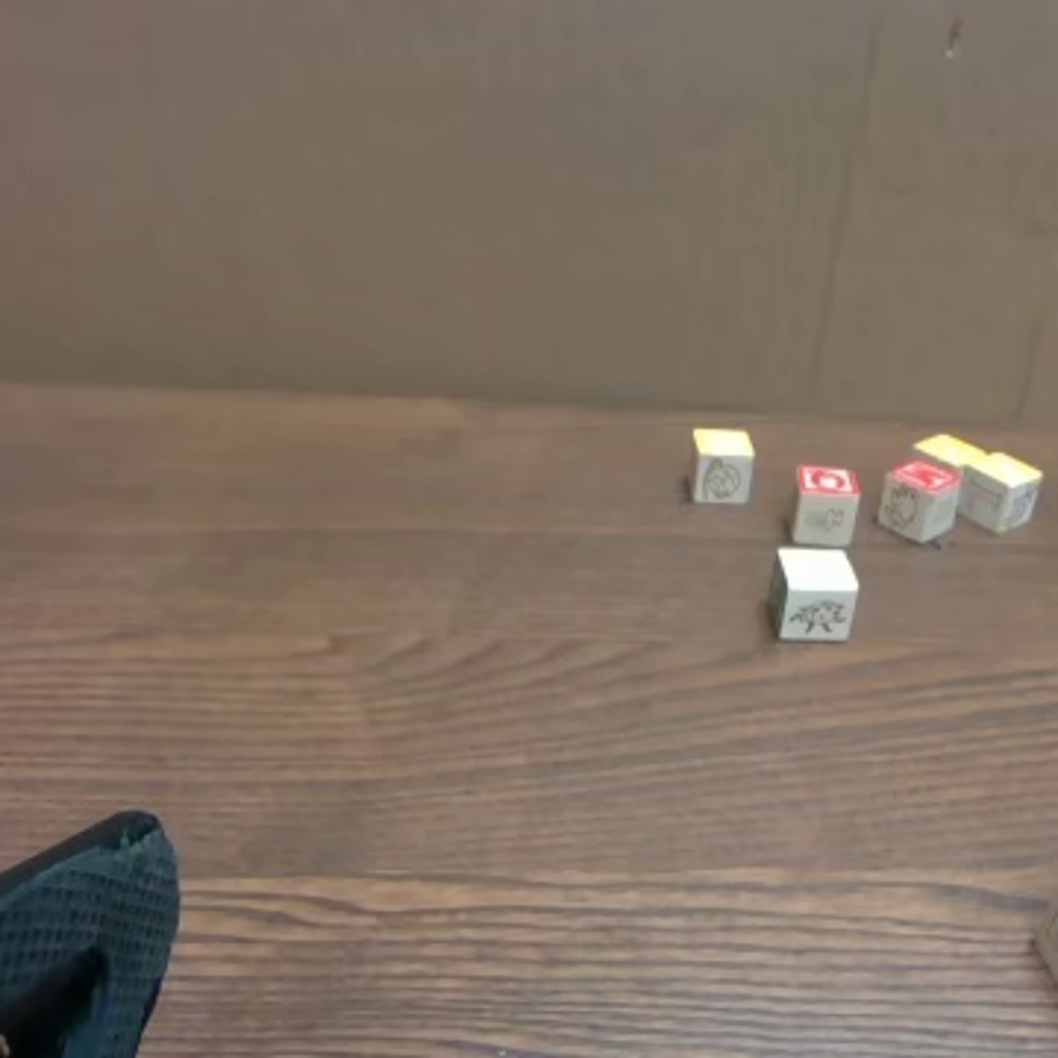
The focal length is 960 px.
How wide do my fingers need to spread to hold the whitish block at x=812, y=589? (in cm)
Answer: Something like 3.5 cm.
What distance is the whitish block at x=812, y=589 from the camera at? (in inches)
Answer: Somewhere near 15.6 in.
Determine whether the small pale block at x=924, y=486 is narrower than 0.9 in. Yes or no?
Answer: no
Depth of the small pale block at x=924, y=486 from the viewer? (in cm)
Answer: 48.8 cm from the camera.
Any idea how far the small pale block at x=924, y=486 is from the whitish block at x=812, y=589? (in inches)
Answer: The distance is about 4.9 in.
